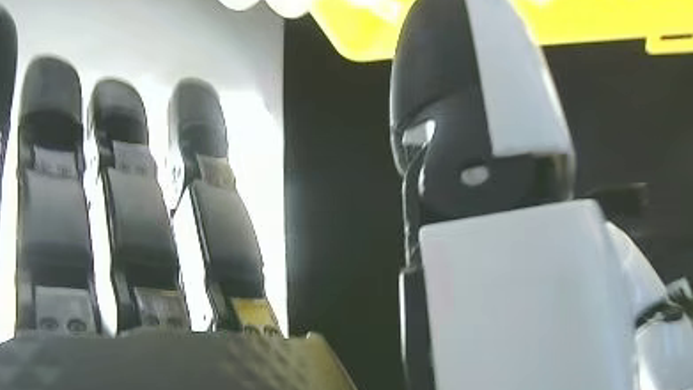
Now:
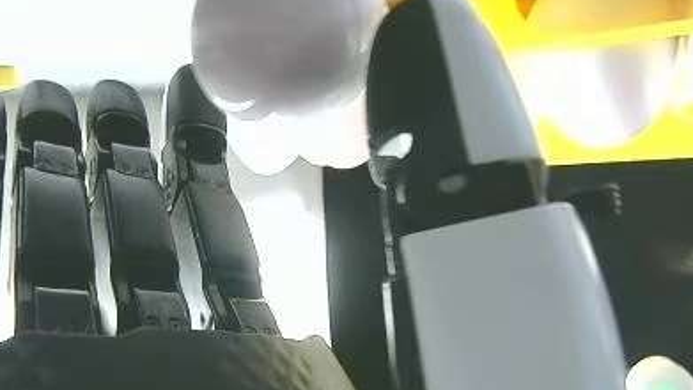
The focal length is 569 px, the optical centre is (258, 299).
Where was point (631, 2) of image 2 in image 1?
out of view
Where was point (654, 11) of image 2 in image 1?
out of view
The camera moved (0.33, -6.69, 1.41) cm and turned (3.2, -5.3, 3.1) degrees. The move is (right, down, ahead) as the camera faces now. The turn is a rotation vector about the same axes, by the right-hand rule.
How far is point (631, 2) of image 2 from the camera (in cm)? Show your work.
Match in image 1: out of view, so can't triangulate
Estimated depth ≈ 14.9 cm
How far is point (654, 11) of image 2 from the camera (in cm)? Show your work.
Match in image 1: out of view, so can't triangulate
Estimated depth ≈ 14.8 cm
